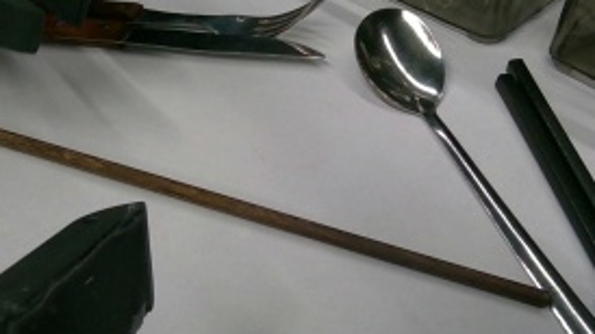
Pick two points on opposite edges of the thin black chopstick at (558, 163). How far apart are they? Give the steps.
Physical size ≈ 1.3 cm
Endpoints: (544, 171), (577, 153)
Apparent size = sqrt((577 - 544)^2 + (171 - 153)^2) = 38 px
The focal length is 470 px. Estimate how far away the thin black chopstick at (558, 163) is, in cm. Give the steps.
Distance = focal length * physical size / apparent size = 470 * 1.3 / 38 = 16.1 cm
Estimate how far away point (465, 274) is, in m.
0.142
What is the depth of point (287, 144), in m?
0.186
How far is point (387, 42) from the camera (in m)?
0.195
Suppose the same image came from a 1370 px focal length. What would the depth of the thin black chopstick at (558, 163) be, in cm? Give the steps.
Distance = focal length * physical size / apparent size = 1370 * 1.3 / 38 = 46.9 cm
